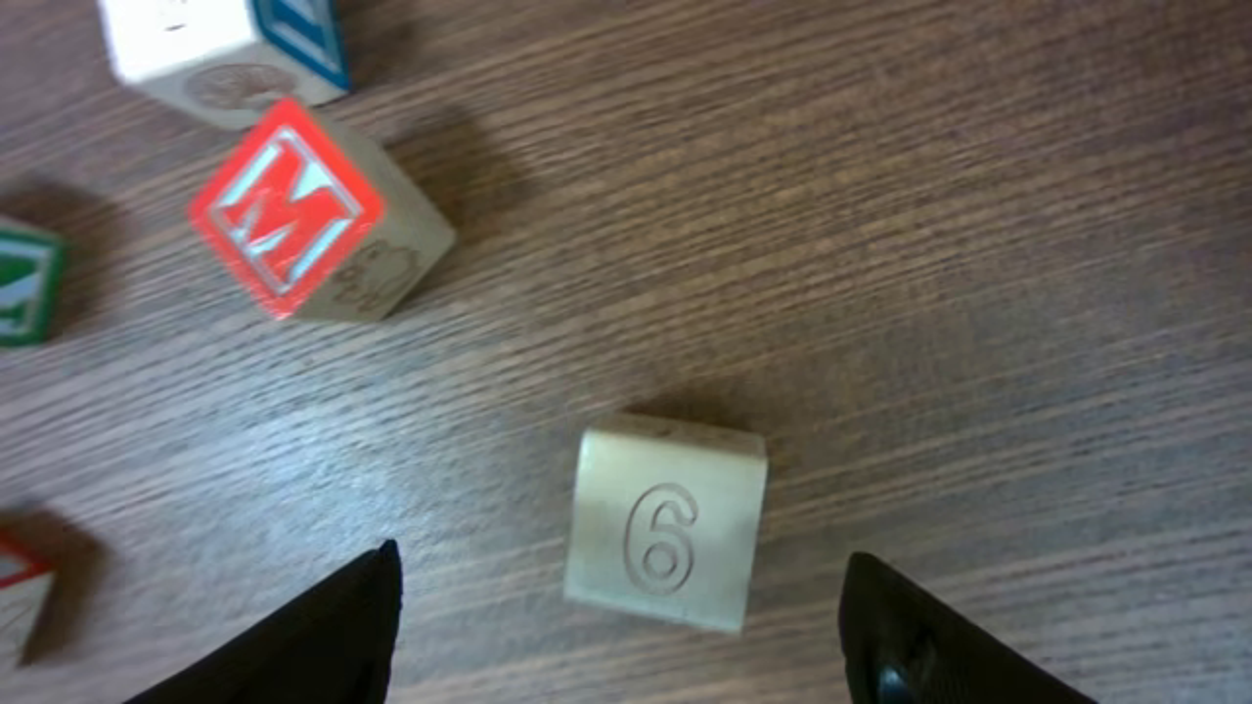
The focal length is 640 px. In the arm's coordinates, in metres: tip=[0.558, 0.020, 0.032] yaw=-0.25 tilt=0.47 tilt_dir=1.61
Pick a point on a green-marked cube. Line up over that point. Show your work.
Green-marked cube: pixel (32, 251)
Where the gripper would land: (627, 562)
Error right in the image ≈ -0.149 m
Error up in the image ≈ 0.060 m
Image right, in the arm's axes = (cos(yaw), sin(yaw)) = (cos(-0.25), sin(-0.25)) = (0.969, -0.247)
Image up, in the arm's axes = (-sin(yaw), cos(yaw)) = (0.247, 0.969)
Move = error right × image right + error up × image up = -0.149 × (0.969, -0.247) + 0.060 × (0.247, 0.969) = (-0.130, 0.095) m
New position = tip + move = (0.558, 0.020) + (-0.130, 0.095) = (0.428, 0.115) m
Distance to move = √((-0.130)² + 0.095²) = 0.161 m
Lined up already (within 0.02 m)? 0.161 ≥ 0.02, so no
